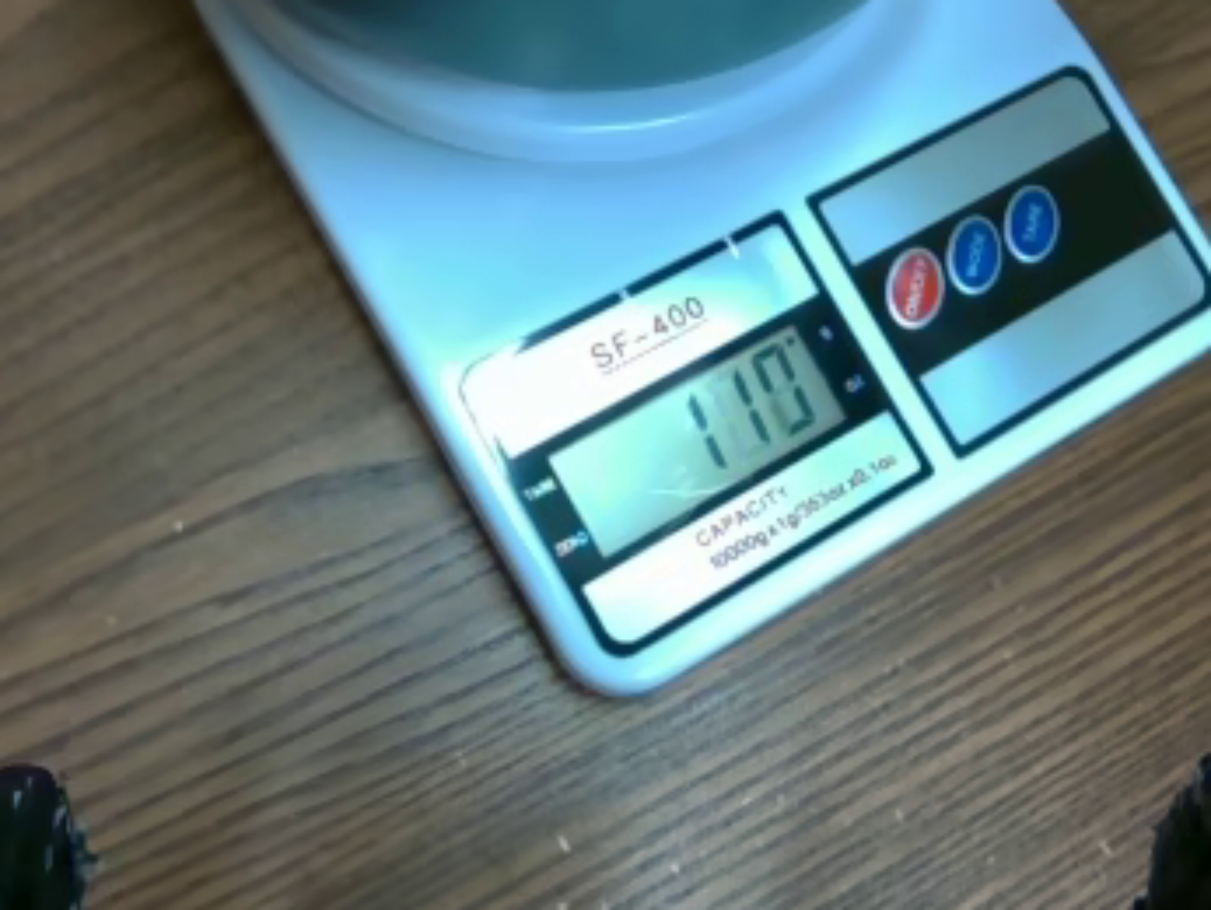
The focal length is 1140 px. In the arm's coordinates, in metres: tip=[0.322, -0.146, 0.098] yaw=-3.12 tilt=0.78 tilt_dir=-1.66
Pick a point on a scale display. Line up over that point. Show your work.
Scale display: pixel (715, 428)
Going straight down, the gripper lands at: (559, 821)
Gap right in the image: about 0.024 m
Gap up in the image: about 0.066 m
Image right, in the arm's axes = (cos(yaw), sin(yaw)) = (cos(-3.12), sin(-3.12)) = (-1.000, -0.022)
Image up, in the arm's axes = (-sin(yaw), cos(yaw)) = (0.022, -1.000)
Move = gap right * image right + gap up * image up = 0.024 * (-1.000, -0.022) + 0.066 * (0.022, -1.000) = (-0.023, -0.067) m
New position = tip + move = (0.322, -0.146) + (-0.023, -0.067) = (0.299, -0.213) m
Distance to move = sqrt((-0.023)^2 + (-0.067)^2) = 0.071 m
Lined up to begin with (within 0.02 m)? 0.071 >= 0.02, so no
